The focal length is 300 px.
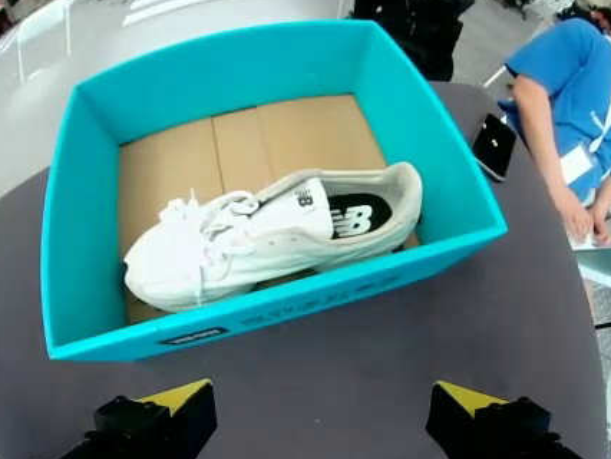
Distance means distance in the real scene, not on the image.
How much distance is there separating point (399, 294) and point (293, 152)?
217mm

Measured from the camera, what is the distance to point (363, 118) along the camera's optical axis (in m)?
0.411

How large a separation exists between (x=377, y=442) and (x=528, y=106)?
73.6 centimetres

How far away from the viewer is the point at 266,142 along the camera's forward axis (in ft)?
1.253

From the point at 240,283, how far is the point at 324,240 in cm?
7.8

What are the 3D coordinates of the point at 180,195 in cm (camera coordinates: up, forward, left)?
(4.5, 34.6, 15.2)

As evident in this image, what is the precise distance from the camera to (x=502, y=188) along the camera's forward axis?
1.308ft

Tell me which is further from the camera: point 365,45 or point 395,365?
point 365,45

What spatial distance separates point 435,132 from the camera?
0.888ft

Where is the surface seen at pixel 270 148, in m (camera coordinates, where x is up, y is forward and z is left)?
(0.105, 0.379, 0.045)

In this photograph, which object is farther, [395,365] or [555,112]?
[555,112]

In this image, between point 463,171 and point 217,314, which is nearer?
point 217,314

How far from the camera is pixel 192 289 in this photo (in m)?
0.237

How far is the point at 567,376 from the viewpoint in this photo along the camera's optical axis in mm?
285

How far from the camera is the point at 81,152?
0.844ft

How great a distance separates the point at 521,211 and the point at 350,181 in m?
0.314

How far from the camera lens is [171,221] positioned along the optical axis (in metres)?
0.252

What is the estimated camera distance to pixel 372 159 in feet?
1.260

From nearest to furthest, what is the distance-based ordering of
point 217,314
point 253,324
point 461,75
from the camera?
point 217,314, point 253,324, point 461,75

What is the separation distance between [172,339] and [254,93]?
0.324 meters

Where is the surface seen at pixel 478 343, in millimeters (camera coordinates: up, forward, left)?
(-132, 303, -210)

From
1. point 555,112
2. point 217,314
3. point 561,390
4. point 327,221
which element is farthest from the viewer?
point 555,112

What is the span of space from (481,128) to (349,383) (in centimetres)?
44.8
